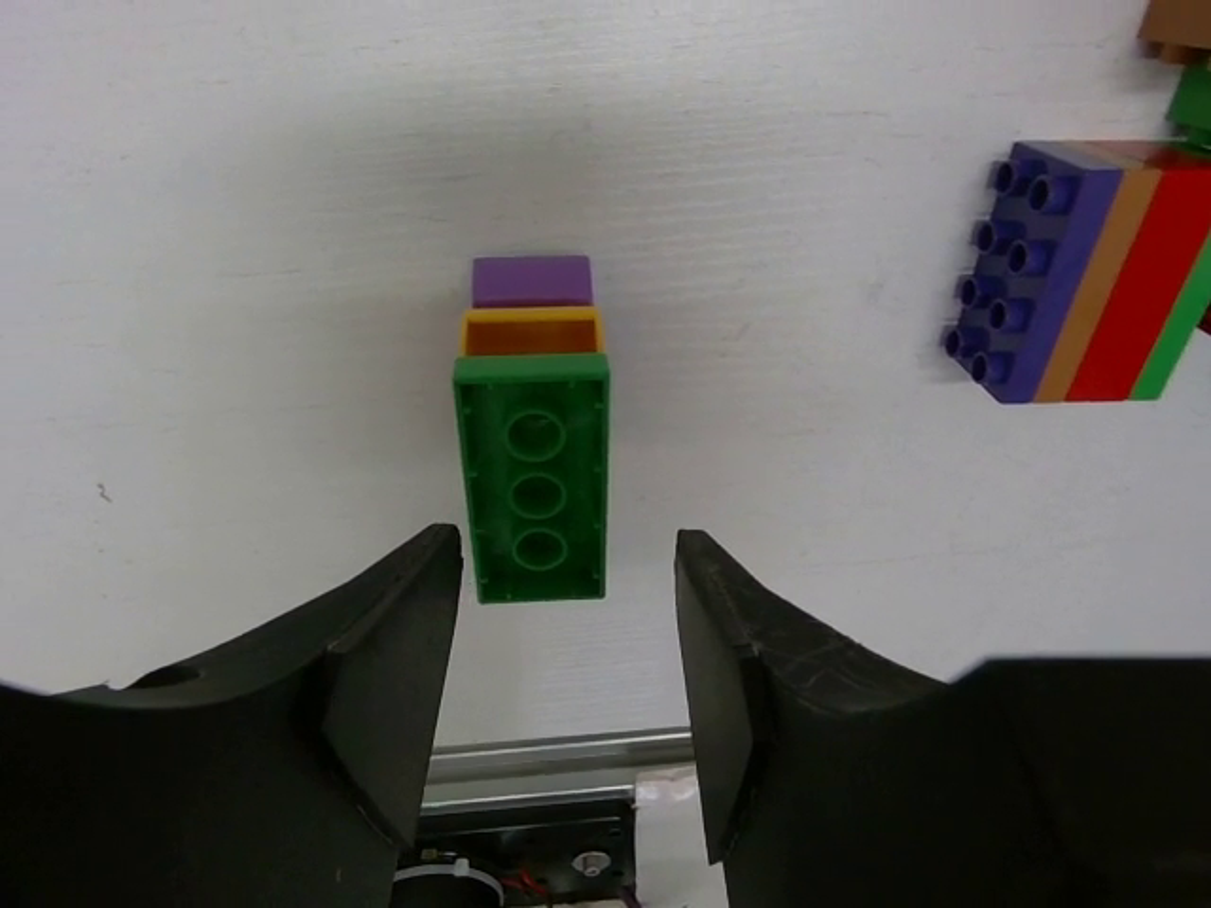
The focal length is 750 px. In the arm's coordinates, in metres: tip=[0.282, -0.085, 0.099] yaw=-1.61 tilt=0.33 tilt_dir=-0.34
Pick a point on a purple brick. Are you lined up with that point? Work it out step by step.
Purple brick: pixel (526, 279)
Going straight down, the gripper lands at: (559, 487)
Offset right in the image ≈ -0.005 m
Offset up in the image ≈ 0.031 m
Image right, in the arm's axes = (cos(yaw), sin(yaw)) = (cos(-1.61), sin(-1.61)) = (-0.039, -0.999)
Image up, in the arm's axes = (-sin(yaw), cos(yaw)) = (0.999, -0.039)
Move = offset right × image right + offset up × image up = -0.005 × (-0.039, -0.999) + 0.031 × (0.999, -0.039) = (0.031, 0.004) m
Goal = tip + move = (0.282, -0.085) + (0.031, 0.004) = (0.313, -0.081) m
Distance to move = √(0.031² + 0.004²) = 0.031 m
Lined up (within 0.02 m)? 0.031 ≥ 0.02, so no
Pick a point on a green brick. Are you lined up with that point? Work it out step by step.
Green brick: pixel (532, 411)
Going straight down, the gripper lands at: (559, 487)
Offset right in the image ≈ -0.005 m
Offset up in the image ≈ 0.021 m
Image right, in the arm's axes = (cos(yaw), sin(yaw)) = (cos(-1.61), sin(-1.61)) = (-0.039, -0.999)
Image up, in the arm's axes = (-sin(yaw), cos(yaw)) = (0.999, -0.039)
Move = offset right × image right + offset up × image up = -0.005 × (-0.039, -0.999) + 0.021 × (0.999, -0.039) = (0.021, 0.004) m
Goal = tip + move = (0.282, -0.085) + (0.021, 0.004) = (0.303, -0.081) m
Distance to move = √(0.021² + 0.004²) = 0.021 m
Lined up (within 0.02 m)? 0.021 ≥ 0.02, so no
